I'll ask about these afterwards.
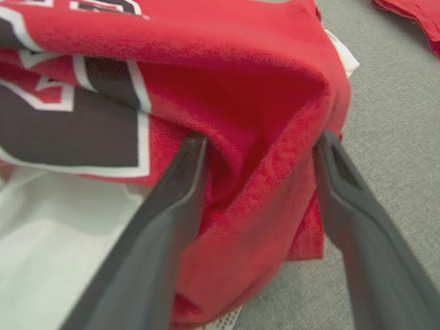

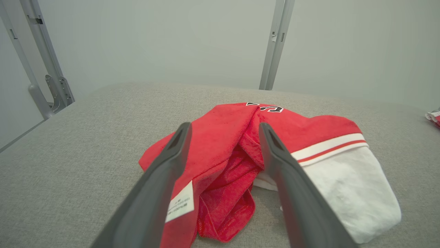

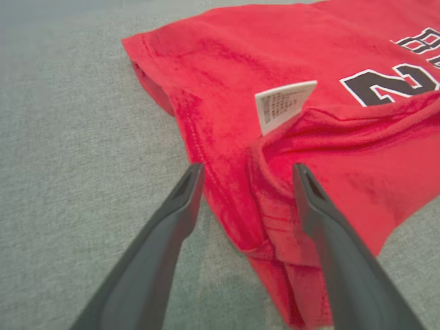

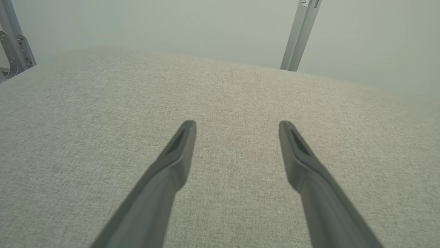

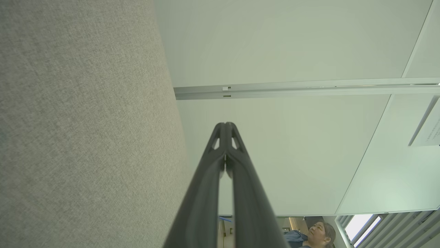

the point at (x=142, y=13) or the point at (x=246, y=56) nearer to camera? the point at (x=142, y=13)
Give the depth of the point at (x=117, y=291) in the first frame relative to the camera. about 2.6in
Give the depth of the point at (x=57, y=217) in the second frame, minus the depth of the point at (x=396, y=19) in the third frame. -1.7in
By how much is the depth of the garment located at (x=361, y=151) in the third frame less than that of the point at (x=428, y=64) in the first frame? 6.8in
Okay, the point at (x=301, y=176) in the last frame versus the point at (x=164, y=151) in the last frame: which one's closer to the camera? the point at (x=164, y=151) in the last frame
